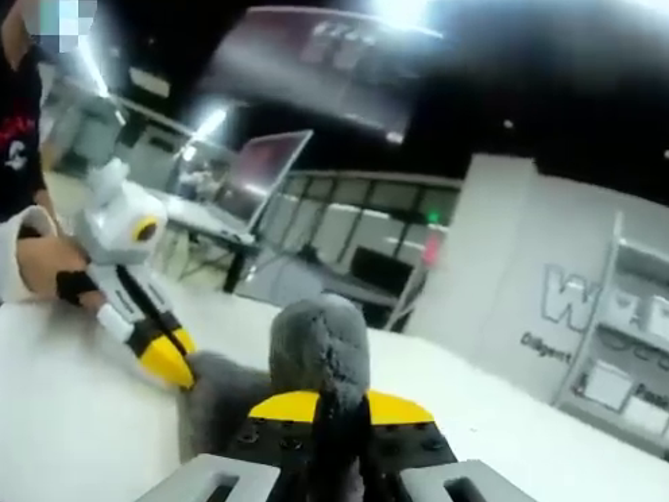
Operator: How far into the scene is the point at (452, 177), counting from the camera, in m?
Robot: Close to 3.578 meters.
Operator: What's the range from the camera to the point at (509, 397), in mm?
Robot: I'd estimate 631 millimeters.
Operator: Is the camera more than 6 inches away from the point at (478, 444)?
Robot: Yes
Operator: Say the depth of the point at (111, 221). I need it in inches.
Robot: I'd say 7.0 inches.
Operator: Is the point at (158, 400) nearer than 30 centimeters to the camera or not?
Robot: Yes
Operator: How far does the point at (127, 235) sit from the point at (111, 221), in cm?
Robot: Roughly 1.9 centimeters in a straight line.
